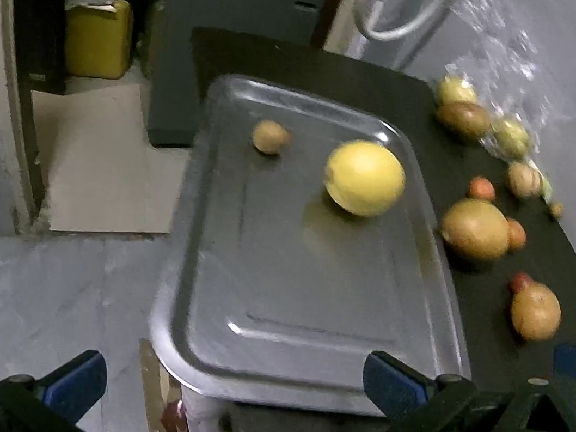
Prompt: If the left arm grips the small brown fruit at (269, 137) across its width and the right arm grips the big yellow fruit at (364, 178) the same way, which arm's gripper is open wider, right arm or left arm?
Response: Right arm

Prompt: From which side of the photo should a sideways-moving cover start so that the large tan fruit at (474, 229) stays visible longer than the small brown fruit at (269, 137), left or right?
Response: Left

Prompt: If the big yellow fruit at (364, 178) is to end up where the round orange-brown fruit at (534, 310) is now, must it go right or left in the camera view?
Response: Right

Prompt: Ranked by vertical place in the image, with rank 1 nearest the top edge, which of the round orange-brown fruit at (534, 310) or the large tan fruit at (474, 229) has the lower-numbered rank?
Response: The large tan fruit

Prompt: If a box is put right beside the big yellow fruit at (364, 178) on its left-hand side in the picture, is it horizontally closer to the large tan fruit at (474, 229) than the big yellow fruit at (364, 178) is?
Response: No

Prompt: Claim one says the big yellow fruit at (364, 178) is the smaller object; claim two says the small brown fruit at (269, 137) is the smaller object. Which is right, claim two or claim one?
Response: Claim two

